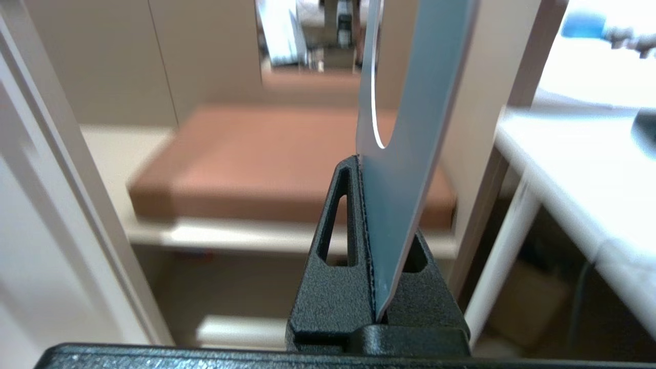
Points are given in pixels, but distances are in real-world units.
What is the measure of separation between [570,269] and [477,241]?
328 millimetres

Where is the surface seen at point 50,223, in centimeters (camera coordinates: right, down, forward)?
(-44.2, 6.0, 52.3)

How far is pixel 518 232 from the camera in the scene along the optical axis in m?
0.518

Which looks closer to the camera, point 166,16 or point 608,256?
point 608,256

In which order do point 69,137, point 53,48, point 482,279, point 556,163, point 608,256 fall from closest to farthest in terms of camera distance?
1. point 608,256
2. point 556,163
3. point 69,137
4. point 482,279
5. point 53,48

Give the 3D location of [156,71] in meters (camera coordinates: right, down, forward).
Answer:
(-0.500, -0.333, 0.958)

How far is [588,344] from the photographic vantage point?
3.058 feet

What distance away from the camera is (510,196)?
1.871 feet

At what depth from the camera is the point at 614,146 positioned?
404 millimetres

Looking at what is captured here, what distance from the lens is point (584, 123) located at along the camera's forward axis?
18.16 inches

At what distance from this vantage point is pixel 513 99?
472 millimetres

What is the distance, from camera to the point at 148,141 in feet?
3.241

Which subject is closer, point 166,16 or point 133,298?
point 133,298

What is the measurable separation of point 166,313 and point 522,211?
914 mm

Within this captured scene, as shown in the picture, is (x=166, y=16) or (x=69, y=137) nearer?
(x=69, y=137)

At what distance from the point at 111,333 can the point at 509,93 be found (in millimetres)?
875

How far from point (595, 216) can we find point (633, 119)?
0.279m

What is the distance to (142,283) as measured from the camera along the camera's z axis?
657 millimetres

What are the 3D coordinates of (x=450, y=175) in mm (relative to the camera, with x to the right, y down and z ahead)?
(259, -22, 697)

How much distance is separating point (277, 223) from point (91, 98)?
78.4cm

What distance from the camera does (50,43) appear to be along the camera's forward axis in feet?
3.034

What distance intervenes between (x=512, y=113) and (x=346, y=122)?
0.488 meters

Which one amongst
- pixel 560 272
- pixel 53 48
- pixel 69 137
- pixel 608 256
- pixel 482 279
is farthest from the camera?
pixel 53 48
